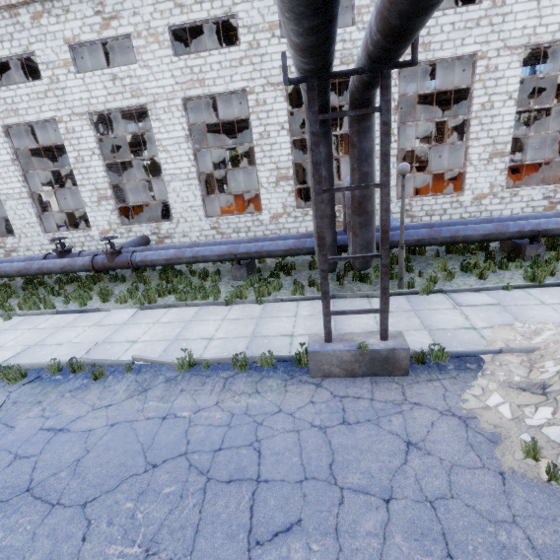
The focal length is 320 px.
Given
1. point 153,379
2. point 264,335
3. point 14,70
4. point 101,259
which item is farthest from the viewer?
point 14,70

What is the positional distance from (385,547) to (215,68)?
15.8 meters

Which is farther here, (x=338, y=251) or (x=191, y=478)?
(x=338, y=251)

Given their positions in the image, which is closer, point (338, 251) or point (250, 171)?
point (338, 251)

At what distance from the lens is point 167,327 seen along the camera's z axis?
8563 millimetres

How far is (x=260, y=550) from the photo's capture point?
3222 millimetres

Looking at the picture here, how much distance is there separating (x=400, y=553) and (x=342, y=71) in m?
5.70

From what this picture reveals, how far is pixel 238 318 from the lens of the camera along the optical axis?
8.59 metres

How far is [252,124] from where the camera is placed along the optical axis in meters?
13.9

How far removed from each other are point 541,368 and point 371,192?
15.6 ft

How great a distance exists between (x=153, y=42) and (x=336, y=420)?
52.0 ft

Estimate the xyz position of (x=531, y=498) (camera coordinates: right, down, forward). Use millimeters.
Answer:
(2791, 2421, 3379)

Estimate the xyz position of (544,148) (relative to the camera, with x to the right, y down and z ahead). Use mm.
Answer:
(23816, -11794, 28333)

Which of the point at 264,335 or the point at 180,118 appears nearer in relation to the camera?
the point at 264,335

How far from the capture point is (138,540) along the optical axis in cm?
347

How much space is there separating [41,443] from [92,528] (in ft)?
7.11

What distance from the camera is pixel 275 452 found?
14.3ft

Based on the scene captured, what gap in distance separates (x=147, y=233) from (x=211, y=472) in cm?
1426

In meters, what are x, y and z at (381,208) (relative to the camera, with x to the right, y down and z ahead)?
(1.56, -1.09, 4.87)

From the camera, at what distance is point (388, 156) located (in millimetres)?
4611

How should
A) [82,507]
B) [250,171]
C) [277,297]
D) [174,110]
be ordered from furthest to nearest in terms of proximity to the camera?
[250,171], [174,110], [277,297], [82,507]

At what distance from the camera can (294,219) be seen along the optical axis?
15.1 metres

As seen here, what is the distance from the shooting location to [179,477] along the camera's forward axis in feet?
13.6
